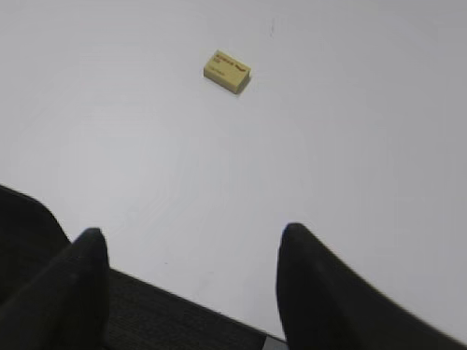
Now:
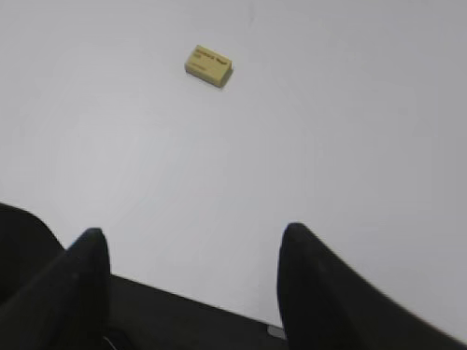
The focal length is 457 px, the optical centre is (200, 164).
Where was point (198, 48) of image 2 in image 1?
[218, 53]
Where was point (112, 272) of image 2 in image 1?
[115, 269]
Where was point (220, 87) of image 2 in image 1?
[237, 94]
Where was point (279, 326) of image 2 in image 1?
[278, 333]
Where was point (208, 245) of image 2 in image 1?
[212, 248]
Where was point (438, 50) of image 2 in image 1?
[456, 76]
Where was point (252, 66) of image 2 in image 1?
[270, 76]
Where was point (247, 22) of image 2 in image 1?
[268, 34]
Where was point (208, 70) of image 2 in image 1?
[227, 76]
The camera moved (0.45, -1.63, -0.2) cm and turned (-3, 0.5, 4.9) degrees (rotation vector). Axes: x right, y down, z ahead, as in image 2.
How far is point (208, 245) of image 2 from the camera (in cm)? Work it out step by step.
Same point in image 1: (212, 248)
Lens distortion: small
Corrected for the turn = (212, 248) rotated by (3, -0.5, -4.9) degrees = (214, 222)
Disparity in y = 222 - 245 = -23 px
Pixels from centre = 222 - 164 = 58 px
Depth = (focal length * move down - pixels from centre * move ahead) / disparity = (457 * (-1.63) - 58 * (-0.2)) / (-23) = (-744.91 - (-11.6)) / (-23) = -733.31 / (-23) = 31.9 cm
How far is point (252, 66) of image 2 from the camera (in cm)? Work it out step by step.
Same point in image 1: (270, 76)
Lens distortion: small
Corrected for the turn = (270, 76) rotated by (3, -0.5, -4.9) degrees = (258, 45)
Disparity in y = 45 - 66 = -21 px
Pixels from centre = 45 - 164 = -119 px
Depth = (focal length * move down - pixels from centre * move ahead) / disparity = (457 * (-1.63) - (-119) * (-0.2)) / (-21) = (-744.91 - 23.8) / (-21) = -768.71 / (-21) = 36.6 cm
